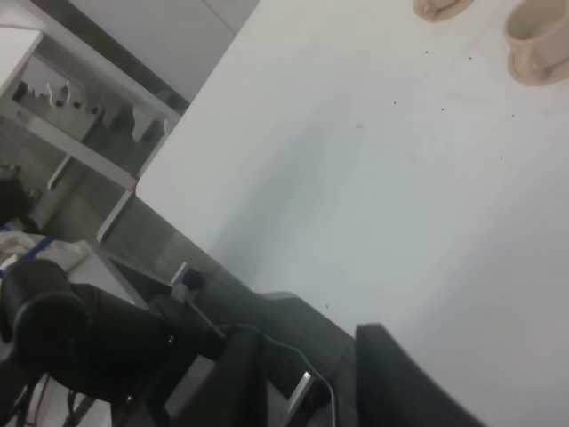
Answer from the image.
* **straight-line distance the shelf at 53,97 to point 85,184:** 0.78 metres
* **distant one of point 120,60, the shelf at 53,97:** the shelf at 53,97
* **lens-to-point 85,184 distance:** 3.13 metres
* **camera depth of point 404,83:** 0.60 metres
